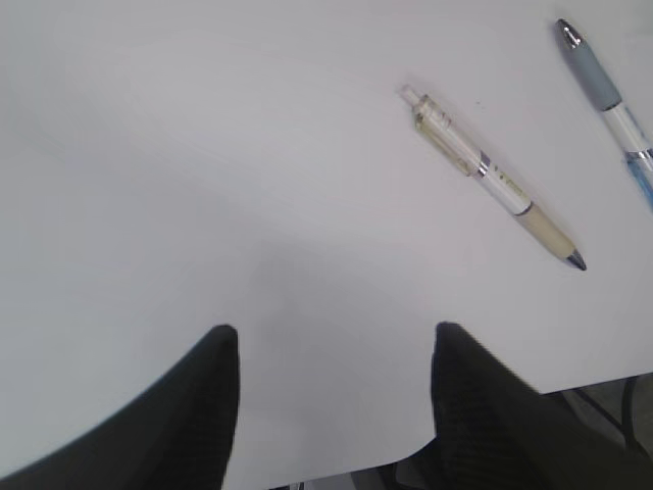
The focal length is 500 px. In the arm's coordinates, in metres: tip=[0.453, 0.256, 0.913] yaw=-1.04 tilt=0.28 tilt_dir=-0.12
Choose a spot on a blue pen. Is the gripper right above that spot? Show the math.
Blue pen: pixel (595, 81)
Going straight down, the gripper lands at: (283, 245)
Offset right in the picture ≈ 0.170 m
Offset up in the picture ≈ 0.090 m
Picture right, in the arm's axes = (cos(yaw), sin(yaw)) = (cos(-1.04), sin(-1.04)) = (0.506, -0.862)
Picture up, in the arm's axes = (-sin(yaw), cos(yaw)) = (0.862, 0.506)
Move = offset right · picture right + offset up · picture up = 0.170 · (0.506, -0.862) + 0.090 · (0.862, 0.506) = (0.164, -0.101) m
Goal = tip + move = (0.453, 0.256) + (0.164, -0.101) = (0.617, 0.155) m
Length of the move = √(0.164² + (-0.101)²) = 0.193 m
Lined up (within 0.02 m)? 0.193 ≥ 0.02, so no
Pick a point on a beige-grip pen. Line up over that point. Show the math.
Beige-grip pen: pixel (434, 123)
Going straight down, the gripper lands at: (283, 245)
Offset right in the picture ≈ 0.078 m
Offset up in the picture ≈ 0.066 m
Picture right, in the arm's axes = (cos(yaw), sin(yaw)) = (cos(-1.04), sin(-1.04)) = (0.506, -0.862)
Picture up, in the arm's axes = (-sin(yaw), cos(yaw)) = (0.862, 0.506)
Move = offset right · picture right + offset up · picture up = 0.078 · (0.506, -0.862) + 0.066 · (0.862, 0.506) = (0.096, -0.034) m
Goal = tip + move = (0.453, 0.256) + (0.096, -0.034) = (0.549, 0.222) m
Length of the move = √(0.096² + (-0.034)²) = 0.102 m
Lined up to begin with (within 0.02 m)? 0.102 ≥ 0.02, so no
